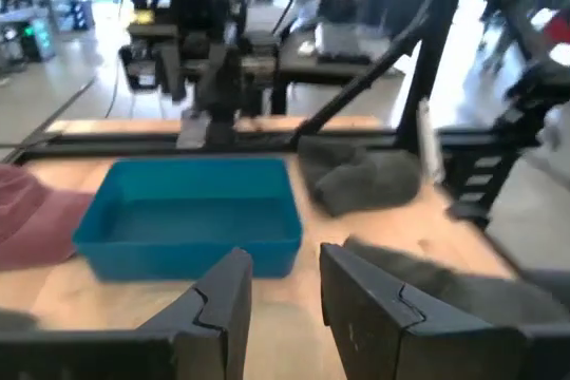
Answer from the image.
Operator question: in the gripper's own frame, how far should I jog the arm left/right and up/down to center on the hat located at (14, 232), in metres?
left by 0.299m, down by 0.130m
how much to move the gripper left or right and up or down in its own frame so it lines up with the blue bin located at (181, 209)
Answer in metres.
left by 0.115m, down by 0.140m
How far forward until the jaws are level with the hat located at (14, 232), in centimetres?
approx. 27.4cm
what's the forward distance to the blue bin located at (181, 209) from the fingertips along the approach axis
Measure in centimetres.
approx. 37.1cm
